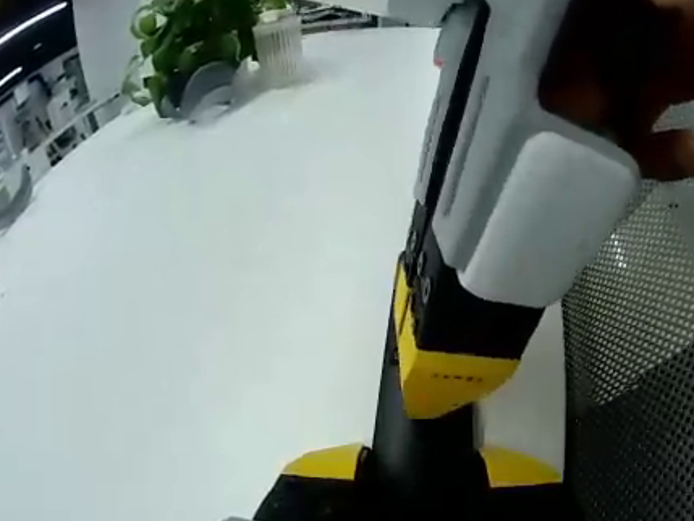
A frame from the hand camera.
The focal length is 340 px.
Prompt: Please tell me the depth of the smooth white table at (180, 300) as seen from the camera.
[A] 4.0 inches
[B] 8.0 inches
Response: [B] 8.0 inches

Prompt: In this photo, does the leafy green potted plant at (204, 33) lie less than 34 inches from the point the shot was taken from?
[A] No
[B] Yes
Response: [B] Yes

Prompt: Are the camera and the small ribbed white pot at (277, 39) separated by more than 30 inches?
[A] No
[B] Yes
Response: [A] No

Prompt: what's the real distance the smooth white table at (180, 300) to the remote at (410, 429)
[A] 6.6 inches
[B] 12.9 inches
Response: [A] 6.6 inches

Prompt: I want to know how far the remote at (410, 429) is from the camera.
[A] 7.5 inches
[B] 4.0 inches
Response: [B] 4.0 inches

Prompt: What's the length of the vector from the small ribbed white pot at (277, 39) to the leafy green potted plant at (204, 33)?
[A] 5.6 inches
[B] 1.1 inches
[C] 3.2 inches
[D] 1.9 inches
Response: [A] 5.6 inches

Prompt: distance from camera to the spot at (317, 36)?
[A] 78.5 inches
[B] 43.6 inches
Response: [B] 43.6 inches

